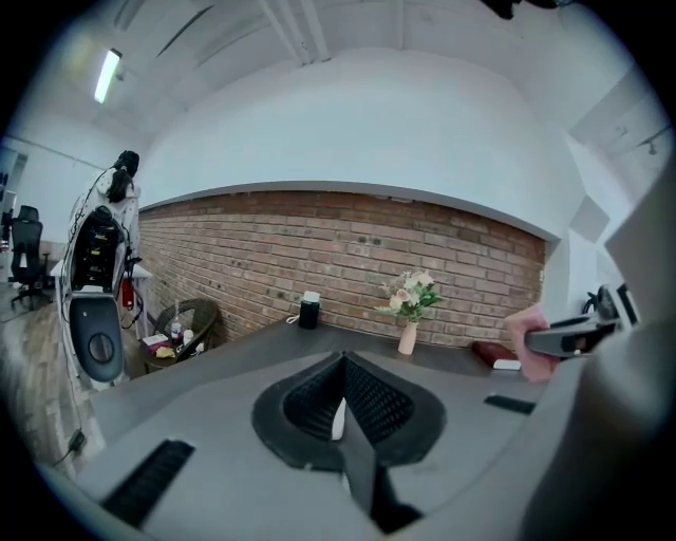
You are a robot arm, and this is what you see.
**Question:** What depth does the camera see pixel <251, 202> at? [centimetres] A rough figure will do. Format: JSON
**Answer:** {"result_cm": 90}

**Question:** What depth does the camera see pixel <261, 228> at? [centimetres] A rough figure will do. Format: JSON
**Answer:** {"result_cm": 88}

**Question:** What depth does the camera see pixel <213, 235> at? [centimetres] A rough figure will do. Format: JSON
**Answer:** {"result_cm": 97}

